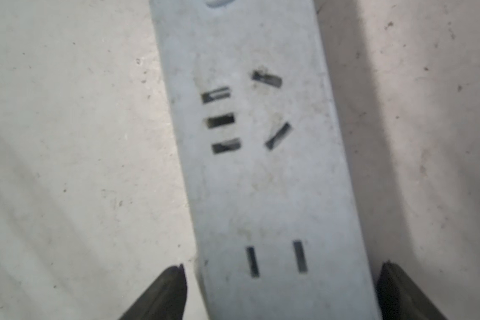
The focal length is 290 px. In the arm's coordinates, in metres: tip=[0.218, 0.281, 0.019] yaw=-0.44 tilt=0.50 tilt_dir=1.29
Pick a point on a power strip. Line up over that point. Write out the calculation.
Power strip: pixel (289, 296)
Spot straight below the gripper: (281, 283)
Gap right in the picture: about 0.004 m
Gap up in the picture: about 0.008 m (measured in the arm's xy plane; from this camera angle, the point appears below the landing spot)
Picture right, in the arm's axes = (cos(yaw), sin(yaw)) = (cos(-0.44), sin(-0.44)) = (0.905, -0.426)
Picture up, in the arm's axes = (-sin(yaw), cos(yaw)) = (0.426, 0.905)
Move = gap right * picture right + gap up * picture up = 0.004 * (0.905, -0.426) + 0.008 * (0.426, 0.905) = (0.007, 0.006) m
Goal = tip + move = (0.218, 0.281) + (0.007, 0.006) = (0.225, 0.287) m
Length of the move = sqrt(0.007^2 + 0.006^2) = 0.009 m
Lined up already (within 0.02 m)? 0.009 < 0.02, so yes
